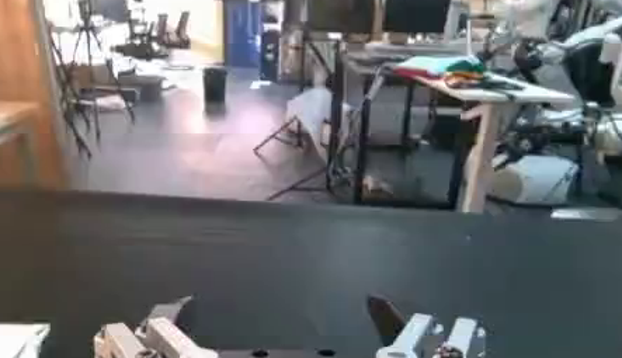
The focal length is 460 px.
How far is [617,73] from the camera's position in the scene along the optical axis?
6.234 ft

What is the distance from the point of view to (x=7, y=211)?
0.556m

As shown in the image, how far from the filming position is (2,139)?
3.394ft

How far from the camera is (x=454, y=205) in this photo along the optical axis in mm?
2598

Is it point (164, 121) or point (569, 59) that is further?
point (164, 121)

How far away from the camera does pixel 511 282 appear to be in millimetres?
491

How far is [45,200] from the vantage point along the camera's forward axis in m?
0.594

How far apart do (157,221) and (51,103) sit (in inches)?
27.16

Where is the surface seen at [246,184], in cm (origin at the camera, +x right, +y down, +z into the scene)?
(-42.7, 3.9, 294.5)

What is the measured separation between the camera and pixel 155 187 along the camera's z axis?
2845 millimetres

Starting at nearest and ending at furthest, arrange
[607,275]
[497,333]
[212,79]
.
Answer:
[497,333] → [607,275] → [212,79]

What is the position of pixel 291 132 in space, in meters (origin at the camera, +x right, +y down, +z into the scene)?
(-0.191, -0.406, 4.101)

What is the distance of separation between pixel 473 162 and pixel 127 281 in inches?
62.67

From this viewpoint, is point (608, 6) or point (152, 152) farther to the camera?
point (152, 152)

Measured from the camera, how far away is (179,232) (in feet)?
1.752

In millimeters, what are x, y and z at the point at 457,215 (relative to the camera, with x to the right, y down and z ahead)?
(192, 50, 632)

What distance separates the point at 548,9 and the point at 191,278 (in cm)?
296.8

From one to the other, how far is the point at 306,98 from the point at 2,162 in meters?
2.684

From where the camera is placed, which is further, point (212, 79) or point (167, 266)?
point (212, 79)

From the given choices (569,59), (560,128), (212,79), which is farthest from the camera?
(212,79)

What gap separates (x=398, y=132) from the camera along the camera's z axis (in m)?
4.214

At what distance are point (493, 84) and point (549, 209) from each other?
1.533 metres

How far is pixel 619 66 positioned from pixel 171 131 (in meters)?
3.312
